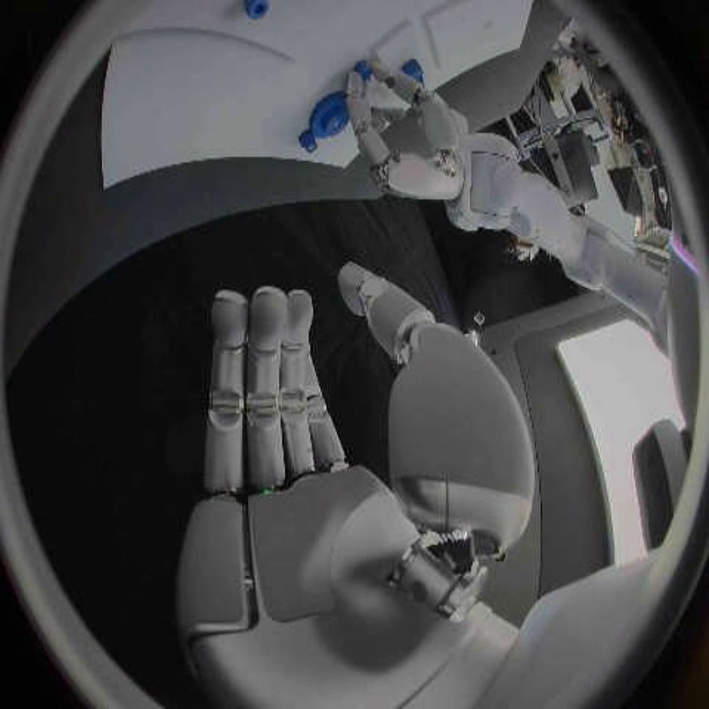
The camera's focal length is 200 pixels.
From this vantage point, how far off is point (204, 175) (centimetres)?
Estimated at 15.6 cm.
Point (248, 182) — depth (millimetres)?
Depth: 224 mm.
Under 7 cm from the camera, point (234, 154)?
no
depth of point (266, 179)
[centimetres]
Depth: 24.6 cm.
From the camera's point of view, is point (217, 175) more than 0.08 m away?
yes
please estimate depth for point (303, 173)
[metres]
Roughly 0.293 m.
